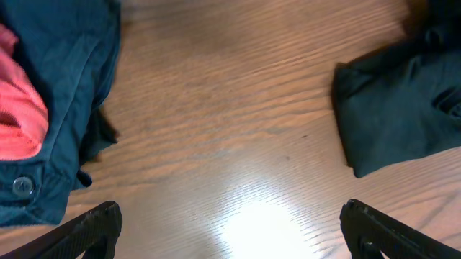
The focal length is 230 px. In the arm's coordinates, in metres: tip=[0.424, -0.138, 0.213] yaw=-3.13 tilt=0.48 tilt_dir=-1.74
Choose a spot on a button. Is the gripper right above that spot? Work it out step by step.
Button: pixel (23, 183)
Spot straight below the gripper: (216, 156)
Error right in the picture: about -0.172 m
Error up in the picture: about -0.013 m
Picture right, in the arm's axes = (cos(yaw), sin(yaw)) = (cos(-3.13), sin(-3.13)) = (-1.000, -0.012)
Picture up, in the arm's axes = (-sin(yaw), cos(yaw)) = (0.012, -1.000)
Move = error right * picture right + error up * picture up = -0.172 * (-1.000, -0.012) + (-0.013) * (0.012, -1.000) = (0.172, 0.015) m
Target = tip + move = (0.424, -0.138) + (0.172, 0.015) = (0.596, -0.123) m
Length of the move = sqrt(0.172^2 + 0.015^2) = 0.173 m
Lined up (within 0.02 m)? 0.173 >= 0.02, so no
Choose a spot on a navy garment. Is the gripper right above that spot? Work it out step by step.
Navy garment: pixel (66, 29)
Spot straight below the gripper: (216, 156)
Error right in the picture: about -0.142 m
Error up in the picture: about 0.127 m
Picture right, in the arm's axes = (cos(yaw), sin(yaw)) = (cos(-3.13), sin(-3.13)) = (-1.000, -0.012)
Picture up, in the arm's axes = (-sin(yaw), cos(yaw)) = (0.012, -1.000)
Move = error right * picture right + error up * picture up = -0.142 * (-1.000, -0.012) + 0.127 * (0.012, -1.000) = (0.144, -0.125) m
Target = tip + move = (0.424, -0.138) + (0.144, -0.125) = (0.568, -0.263) m
Length of the move = sqrt(0.144^2 + (-0.125)^2) = 0.191 m
Lined up (within 0.02 m)? 0.191 >= 0.02, so no
